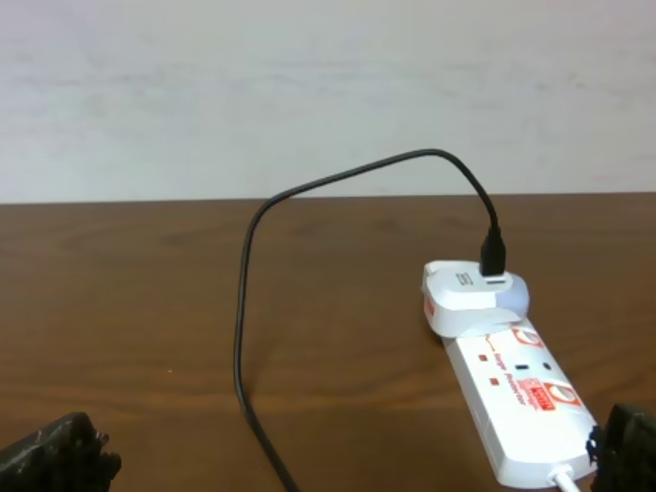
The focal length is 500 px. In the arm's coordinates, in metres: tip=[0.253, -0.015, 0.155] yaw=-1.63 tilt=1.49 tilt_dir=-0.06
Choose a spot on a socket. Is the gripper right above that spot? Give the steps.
Socket: at (513, 391)
Going straight down, the gripper lands: below the image
Error right in the image ≈ 0.102 m
Error up in the image ≈ 0.159 m
Image right, in the arm's axes = (cos(yaw), sin(yaw)) = (cos(-1.63), sin(-1.63)) = (-0.059, -0.998)
Image up, in the arm's axes = (-sin(yaw), cos(yaw)) = (0.998, -0.059)
Move = error right · image right + error up · image up = 0.102 · (-0.059, -0.998) + 0.159 · (0.998, -0.059) = (0.153, -0.111) m
New position = tip + move = (0.253, -0.015) + (0.153, -0.111) = (0.406, -0.126) m
Distance to move = √(0.153² + (-0.111)²) = 0.189 m
Lined up (within 0.02 m)? 0.189 ≥ 0.02, so no
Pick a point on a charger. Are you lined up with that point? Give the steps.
Charger: at (240, 308)
Going straight down, the gripper lands: below the image
Error right in the image ≈ -0.077 m
Error up in the image ≈ 0.246 m
Image right, in the arm's axes = (cos(yaw), sin(yaw)) = (cos(-1.63), sin(-1.63)) = (-0.059, -0.998)
Image up, in the arm's axes = (-sin(yaw), cos(yaw)) = (0.998, -0.059)
Move = error right · image right + error up · image up = -0.077 · (-0.059, -0.998) + 0.246 · (0.998, -0.059) = (0.250, 0.062) m
New position = tip + move = (0.253, -0.015) + (0.250, 0.062) = (0.503, 0.047) m
Distance to move = √(0.250² + 0.062²) = 0.258 m
Lined up (within 0.02 m)? 0.258 ≥ 0.02, so no
